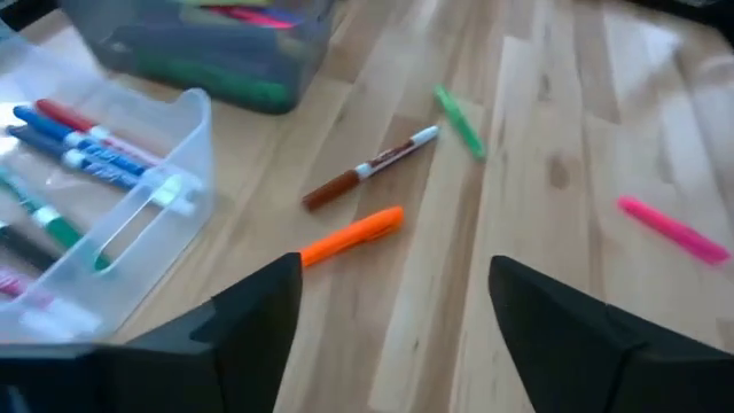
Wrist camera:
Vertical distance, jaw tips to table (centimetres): 12.2
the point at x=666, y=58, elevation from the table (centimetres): 0.0
